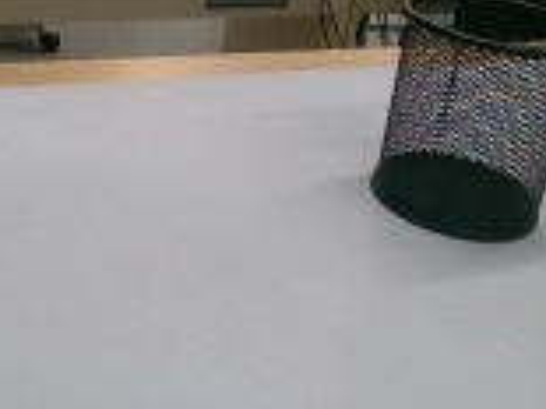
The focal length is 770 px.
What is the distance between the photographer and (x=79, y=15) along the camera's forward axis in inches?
60.04

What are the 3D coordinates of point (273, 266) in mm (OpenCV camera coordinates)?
(-1, 26, 338)

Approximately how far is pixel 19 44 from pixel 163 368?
6.810 ft

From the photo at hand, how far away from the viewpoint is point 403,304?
331 millimetres

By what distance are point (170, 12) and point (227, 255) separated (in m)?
1.37

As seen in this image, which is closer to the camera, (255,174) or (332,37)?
(255,174)

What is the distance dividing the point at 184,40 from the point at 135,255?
1596 millimetres

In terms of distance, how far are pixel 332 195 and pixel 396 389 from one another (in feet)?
0.45

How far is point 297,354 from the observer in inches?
11.46

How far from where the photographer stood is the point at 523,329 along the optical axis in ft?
1.08

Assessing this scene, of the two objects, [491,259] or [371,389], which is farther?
[491,259]

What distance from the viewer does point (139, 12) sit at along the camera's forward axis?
1586mm

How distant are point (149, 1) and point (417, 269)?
1352 millimetres

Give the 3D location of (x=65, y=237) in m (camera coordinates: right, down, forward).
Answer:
(-0.091, 0.015, 0.329)

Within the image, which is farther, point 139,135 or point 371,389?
point 139,135

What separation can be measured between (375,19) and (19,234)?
1.64m

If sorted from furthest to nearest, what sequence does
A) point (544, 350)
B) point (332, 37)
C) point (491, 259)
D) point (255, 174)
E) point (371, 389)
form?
point (332, 37) > point (255, 174) > point (491, 259) > point (544, 350) > point (371, 389)

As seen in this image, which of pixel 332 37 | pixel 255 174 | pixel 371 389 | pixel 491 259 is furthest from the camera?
pixel 332 37

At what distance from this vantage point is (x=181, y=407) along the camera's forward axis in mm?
257

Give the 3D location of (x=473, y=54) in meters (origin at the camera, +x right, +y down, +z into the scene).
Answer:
(0.085, -0.065, 0.344)

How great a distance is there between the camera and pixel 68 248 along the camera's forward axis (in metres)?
0.32

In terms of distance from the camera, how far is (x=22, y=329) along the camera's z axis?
0.896ft

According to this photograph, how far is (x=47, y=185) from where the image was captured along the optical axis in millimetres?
364
